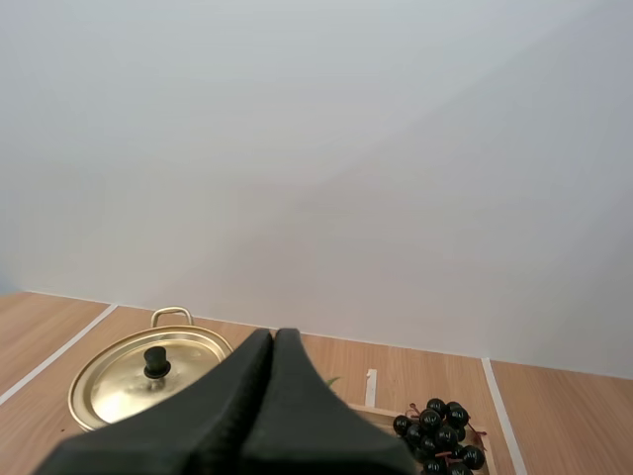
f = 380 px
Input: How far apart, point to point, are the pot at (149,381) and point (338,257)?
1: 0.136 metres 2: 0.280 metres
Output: 2
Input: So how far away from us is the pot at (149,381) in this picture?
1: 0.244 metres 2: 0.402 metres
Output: 2
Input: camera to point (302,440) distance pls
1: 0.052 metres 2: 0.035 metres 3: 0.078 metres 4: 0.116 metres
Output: 1
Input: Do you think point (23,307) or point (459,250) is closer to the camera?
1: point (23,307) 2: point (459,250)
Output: 2
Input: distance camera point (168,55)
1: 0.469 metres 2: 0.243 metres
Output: 1
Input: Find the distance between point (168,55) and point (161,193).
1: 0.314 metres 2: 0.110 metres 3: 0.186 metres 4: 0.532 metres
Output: 3
